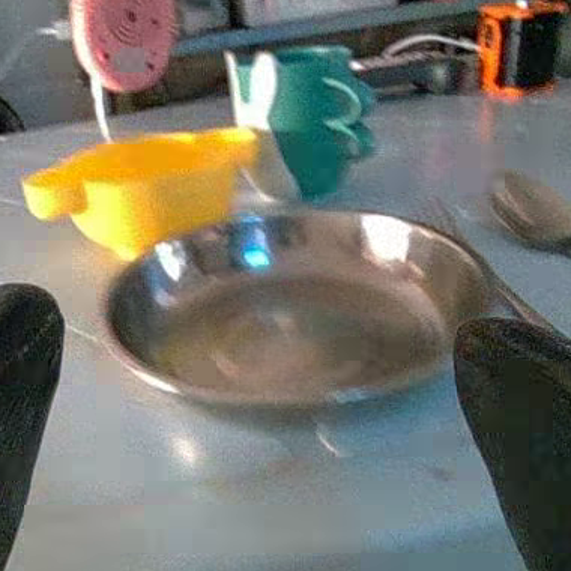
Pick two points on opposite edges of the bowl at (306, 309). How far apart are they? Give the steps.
Real size ~ 15.3 cm
Edge pixels: (107, 317), (487, 302)
Apparent size = sqrt((487 - 107)**2 + (317 - 302)**2) = 380 px
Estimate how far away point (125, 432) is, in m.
0.226
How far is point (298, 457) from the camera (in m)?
0.204
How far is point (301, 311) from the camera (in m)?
0.288
